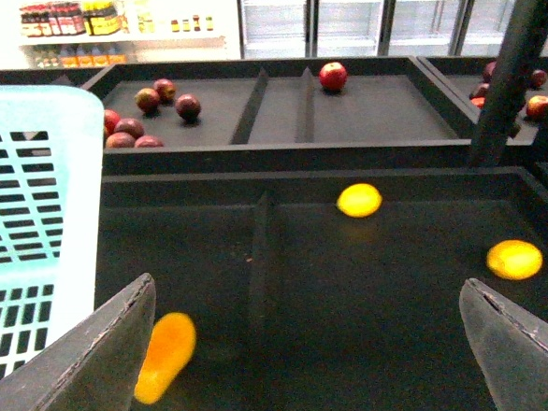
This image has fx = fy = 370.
Find the light teal slotted plastic basket and give the pixel. (34, 213)
how much further is the spot at pixel (526, 49) than the spot at pixel (418, 398) from the cam
Use centimeters. Write numbers in words. Sixteen centimetres.
What's the z-distance of the elongated yellow-orange mango from the camera (centimeters)? Write numbers in words. Forty-four centimetres.
